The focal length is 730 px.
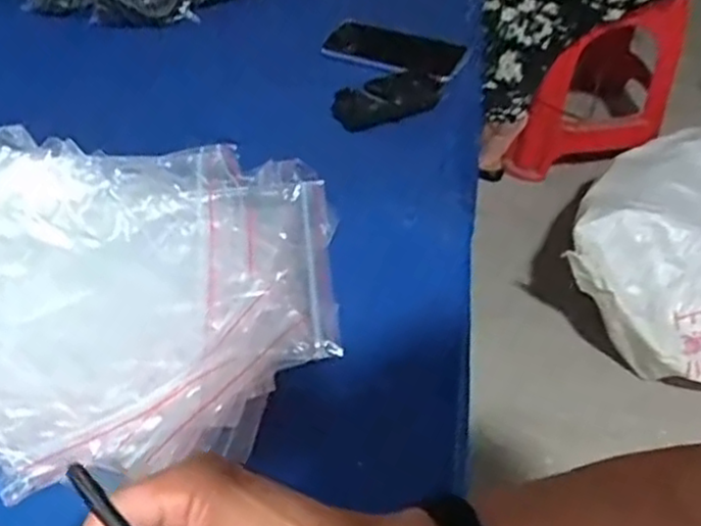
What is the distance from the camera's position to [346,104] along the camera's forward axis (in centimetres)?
79.9

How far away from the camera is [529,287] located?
1688 mm

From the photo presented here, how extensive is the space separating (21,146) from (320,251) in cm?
30.6

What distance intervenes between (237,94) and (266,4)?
0.437 feet

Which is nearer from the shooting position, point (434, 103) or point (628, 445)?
point (434, 103)

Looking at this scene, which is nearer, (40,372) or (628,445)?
(40,372)

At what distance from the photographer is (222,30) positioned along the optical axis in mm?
1010

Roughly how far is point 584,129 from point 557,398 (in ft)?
2.793

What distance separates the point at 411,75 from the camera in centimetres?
81.2

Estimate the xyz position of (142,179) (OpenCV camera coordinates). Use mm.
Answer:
(-173, -70, 598)

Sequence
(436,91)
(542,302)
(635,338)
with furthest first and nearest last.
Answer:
1. (542,302)
2. (635,338)
3. (436,91)

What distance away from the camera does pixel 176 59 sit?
106.2cm

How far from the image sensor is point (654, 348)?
1.355m

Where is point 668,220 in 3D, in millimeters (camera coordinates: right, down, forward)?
(628, -84, 1495)

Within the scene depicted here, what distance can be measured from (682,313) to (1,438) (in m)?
1.251

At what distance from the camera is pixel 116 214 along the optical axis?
571mm

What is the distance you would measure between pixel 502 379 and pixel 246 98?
72.4cm

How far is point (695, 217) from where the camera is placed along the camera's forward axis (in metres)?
1.592

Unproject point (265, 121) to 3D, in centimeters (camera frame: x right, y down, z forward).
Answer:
(-12.9, -21.4, 110.3)

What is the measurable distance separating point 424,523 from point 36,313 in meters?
0.328

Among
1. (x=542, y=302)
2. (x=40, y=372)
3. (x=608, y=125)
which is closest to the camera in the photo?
(x=40, y=372)

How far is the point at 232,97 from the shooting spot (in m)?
1.094
